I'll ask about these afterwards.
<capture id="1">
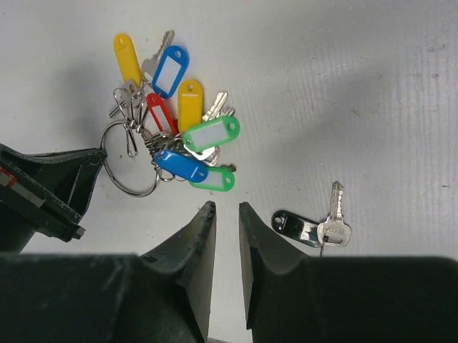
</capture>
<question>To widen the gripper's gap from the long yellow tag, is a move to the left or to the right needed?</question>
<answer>Right.</answer>
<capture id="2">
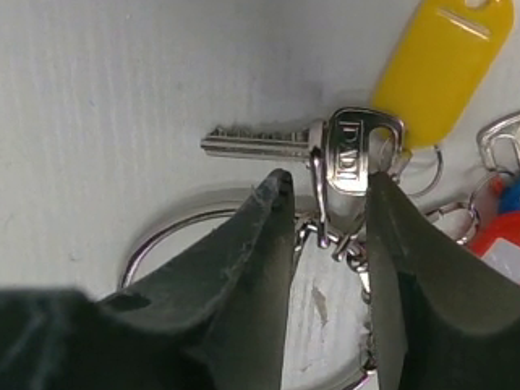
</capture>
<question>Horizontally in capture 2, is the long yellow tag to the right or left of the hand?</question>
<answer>Right.</answer>
